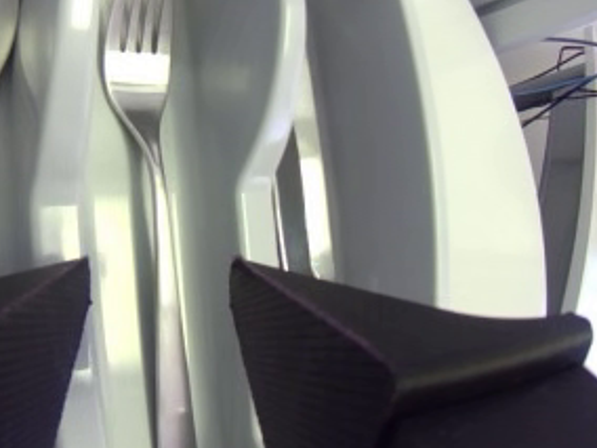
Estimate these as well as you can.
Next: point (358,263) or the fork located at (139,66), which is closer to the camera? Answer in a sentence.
Looking at point (358,263) and the fork located at (139,66), what sits nearer the lens is the fork located at (139,66).
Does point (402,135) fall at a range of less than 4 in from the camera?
no
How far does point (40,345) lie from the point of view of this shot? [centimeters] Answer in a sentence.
Measured from the camera, point (40,345) is 8.6 cm away.
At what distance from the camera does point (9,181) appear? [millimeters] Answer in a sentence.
The z-distance from the camera to point (9,181) is 113 mm.
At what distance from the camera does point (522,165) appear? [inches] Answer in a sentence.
From the lens, point (522,165) is about 15.1 in away.
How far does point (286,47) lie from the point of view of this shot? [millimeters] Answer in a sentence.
Point (286,47) is at a depth of 137 mm.
